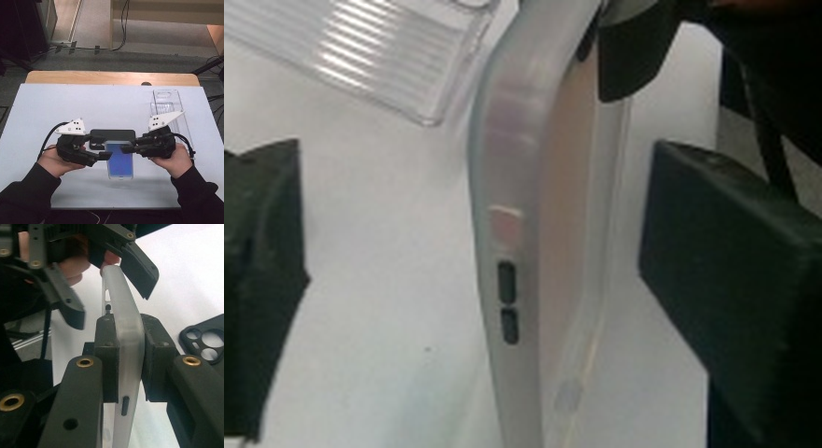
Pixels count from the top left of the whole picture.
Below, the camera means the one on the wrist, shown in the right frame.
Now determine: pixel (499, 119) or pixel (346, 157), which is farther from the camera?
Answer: Pixel (346, 157), it's more distant.
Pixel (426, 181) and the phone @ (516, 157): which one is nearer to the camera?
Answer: That's the phone @ (516, 157).
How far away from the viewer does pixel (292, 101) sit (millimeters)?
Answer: Looks like 299 mm.
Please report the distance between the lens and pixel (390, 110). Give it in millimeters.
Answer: 321 mm from the camera.
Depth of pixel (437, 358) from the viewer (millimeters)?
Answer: The depth is 247 mm.
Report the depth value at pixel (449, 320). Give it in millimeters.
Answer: Close to 260 mm.
